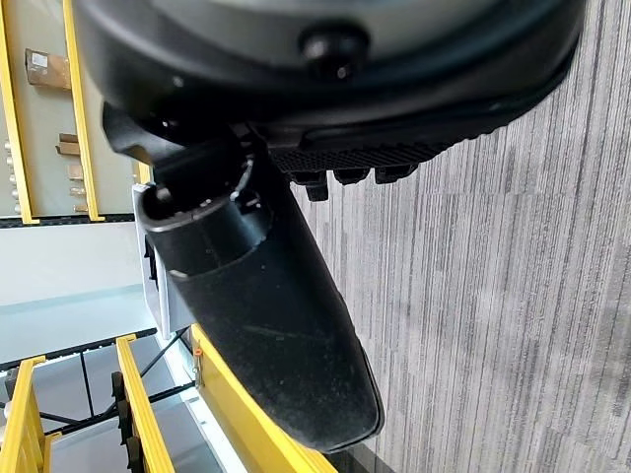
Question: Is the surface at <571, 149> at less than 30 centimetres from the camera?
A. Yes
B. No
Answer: B.

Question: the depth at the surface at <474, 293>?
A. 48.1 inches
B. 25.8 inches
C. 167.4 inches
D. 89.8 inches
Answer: B.

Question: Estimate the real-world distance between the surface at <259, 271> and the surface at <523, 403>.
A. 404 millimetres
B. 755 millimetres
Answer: B.

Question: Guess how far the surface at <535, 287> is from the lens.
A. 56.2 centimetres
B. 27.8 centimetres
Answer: A.

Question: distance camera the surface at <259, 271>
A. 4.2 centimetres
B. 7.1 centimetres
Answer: B.

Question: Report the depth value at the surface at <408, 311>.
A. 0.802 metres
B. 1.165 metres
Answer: A.

